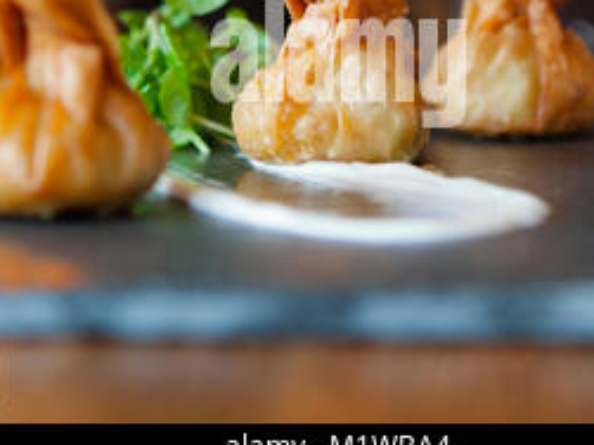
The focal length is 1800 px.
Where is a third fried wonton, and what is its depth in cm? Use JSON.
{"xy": [337, 50], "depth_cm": 42.3}
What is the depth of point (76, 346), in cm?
29.9
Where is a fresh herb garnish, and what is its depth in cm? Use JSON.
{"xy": [188, 53], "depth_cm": 47.3}
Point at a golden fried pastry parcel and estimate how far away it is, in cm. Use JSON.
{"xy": [29, 95], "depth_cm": 35.8}
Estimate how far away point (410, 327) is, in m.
0.302
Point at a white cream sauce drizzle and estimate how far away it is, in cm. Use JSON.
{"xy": [384, 185], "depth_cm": 37.8}
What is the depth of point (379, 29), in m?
0.430
